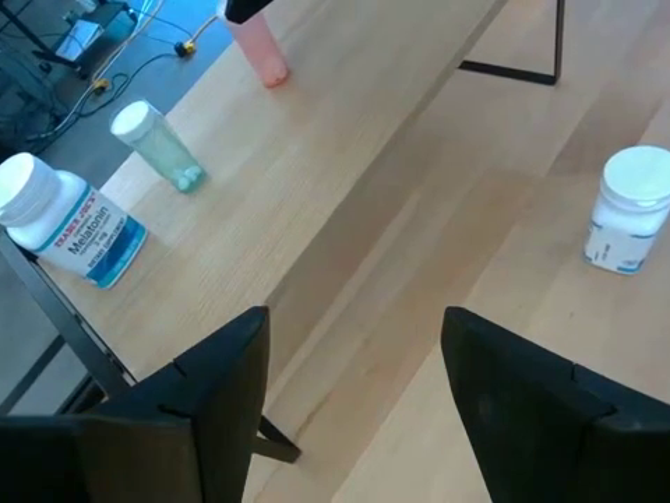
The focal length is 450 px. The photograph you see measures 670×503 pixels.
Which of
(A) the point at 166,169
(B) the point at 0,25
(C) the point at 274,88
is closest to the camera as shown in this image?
(A) the point at 166,169

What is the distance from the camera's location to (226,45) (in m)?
2.45

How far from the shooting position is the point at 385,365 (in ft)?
1.16

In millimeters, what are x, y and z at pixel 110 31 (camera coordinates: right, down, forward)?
(-1553, -1523, 3043)

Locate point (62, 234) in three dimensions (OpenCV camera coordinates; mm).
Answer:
(-155, -10, 247)

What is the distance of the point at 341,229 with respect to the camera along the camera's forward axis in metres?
0.43

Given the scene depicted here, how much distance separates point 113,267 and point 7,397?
74.75 inches

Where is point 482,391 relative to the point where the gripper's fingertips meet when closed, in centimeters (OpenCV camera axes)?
(2.3, 0.7, -2.3)

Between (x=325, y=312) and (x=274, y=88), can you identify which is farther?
(x=325, y=312)

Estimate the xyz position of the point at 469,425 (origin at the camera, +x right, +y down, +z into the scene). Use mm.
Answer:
(28, 36, 93)

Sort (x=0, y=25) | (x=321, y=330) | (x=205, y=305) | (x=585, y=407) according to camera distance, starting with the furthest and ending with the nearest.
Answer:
(x=0, y=25) > (x=321, y=330) > (x=205, y=305) > (x=585, y=407)

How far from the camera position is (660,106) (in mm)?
378

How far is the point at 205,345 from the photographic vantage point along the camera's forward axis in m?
0.08

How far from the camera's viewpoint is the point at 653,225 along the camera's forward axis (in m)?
0.27

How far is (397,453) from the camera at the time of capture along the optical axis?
319 millimetres

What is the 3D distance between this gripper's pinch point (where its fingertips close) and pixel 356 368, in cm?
26.0

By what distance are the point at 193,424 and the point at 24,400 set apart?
2031mm

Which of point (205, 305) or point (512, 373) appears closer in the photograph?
point (512, 373)

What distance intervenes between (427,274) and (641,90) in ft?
0.79

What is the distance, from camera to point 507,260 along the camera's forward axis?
359 mm

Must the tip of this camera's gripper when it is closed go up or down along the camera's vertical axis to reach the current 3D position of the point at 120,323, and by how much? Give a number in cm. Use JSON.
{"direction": "down", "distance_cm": 2.4}

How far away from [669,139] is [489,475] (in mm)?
383

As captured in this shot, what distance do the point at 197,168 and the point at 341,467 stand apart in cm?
23.6

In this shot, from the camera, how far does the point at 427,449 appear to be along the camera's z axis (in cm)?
31.3

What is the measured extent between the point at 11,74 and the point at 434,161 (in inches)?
125.89

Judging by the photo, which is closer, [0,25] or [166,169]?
[166,169]

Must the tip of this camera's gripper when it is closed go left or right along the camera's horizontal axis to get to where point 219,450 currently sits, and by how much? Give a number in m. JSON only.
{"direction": "left", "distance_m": 0.025}
